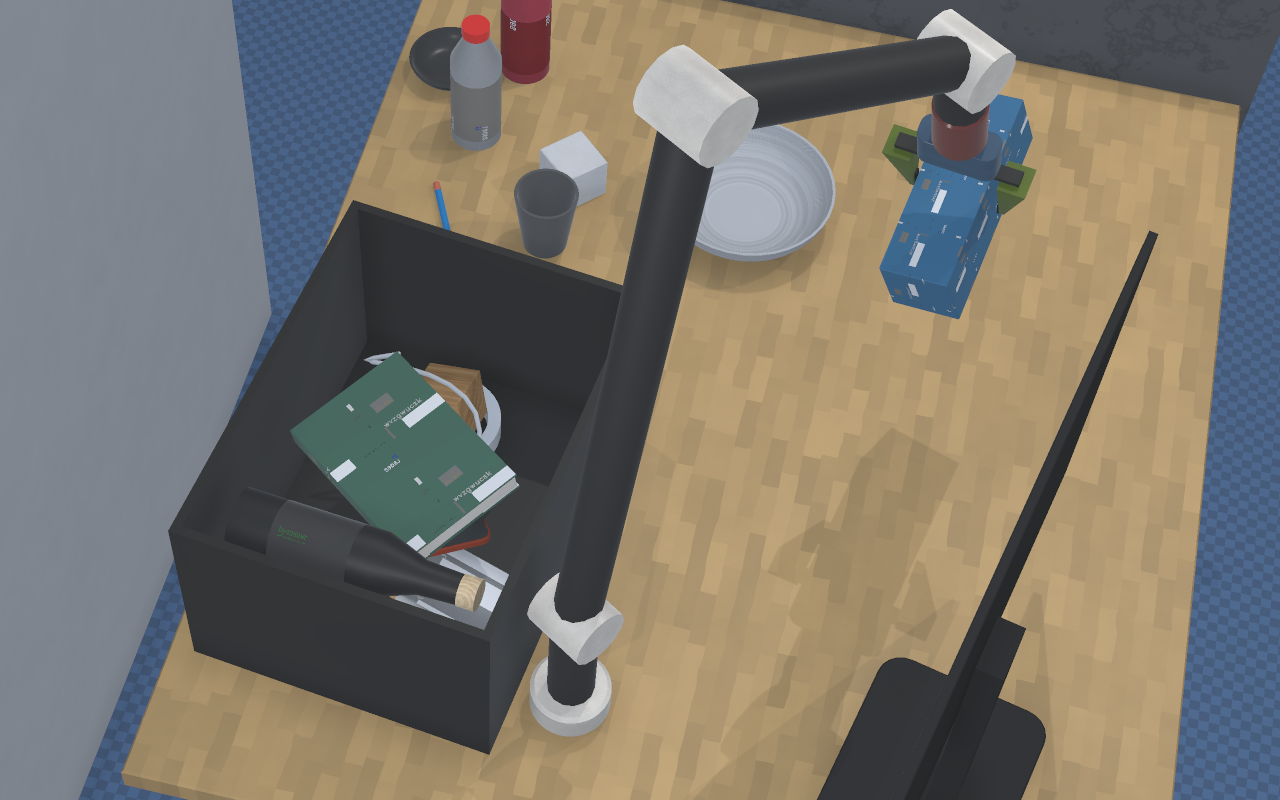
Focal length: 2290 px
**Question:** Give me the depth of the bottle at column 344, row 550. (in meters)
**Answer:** 2.01m

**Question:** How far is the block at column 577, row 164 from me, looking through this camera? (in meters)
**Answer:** 2.47m

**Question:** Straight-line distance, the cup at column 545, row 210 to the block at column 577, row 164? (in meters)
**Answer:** 0.06m

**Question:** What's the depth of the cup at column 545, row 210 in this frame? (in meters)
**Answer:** 2.47m

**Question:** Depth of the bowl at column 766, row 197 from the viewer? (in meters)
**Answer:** 2.52m

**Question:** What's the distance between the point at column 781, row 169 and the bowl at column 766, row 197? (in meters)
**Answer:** 0.04m

